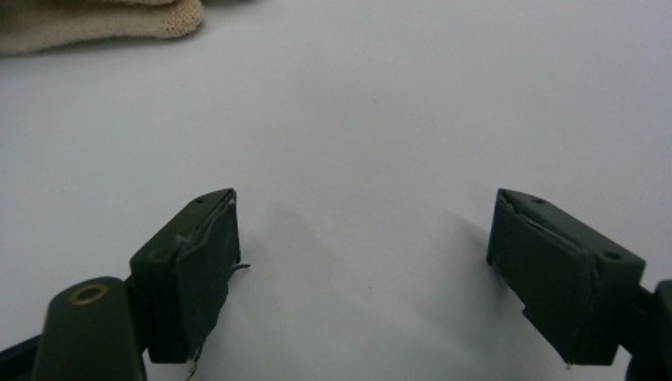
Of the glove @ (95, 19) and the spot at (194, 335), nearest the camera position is the spot at (194, 335).
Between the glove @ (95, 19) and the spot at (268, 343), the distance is 15.5 centimeters.
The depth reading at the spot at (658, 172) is 12.6 centimeters.
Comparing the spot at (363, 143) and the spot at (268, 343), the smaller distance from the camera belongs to the spot at (268, 343).
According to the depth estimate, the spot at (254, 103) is 13.9 centimeters from the camera.
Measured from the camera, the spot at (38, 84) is 14.3 centimeters away.
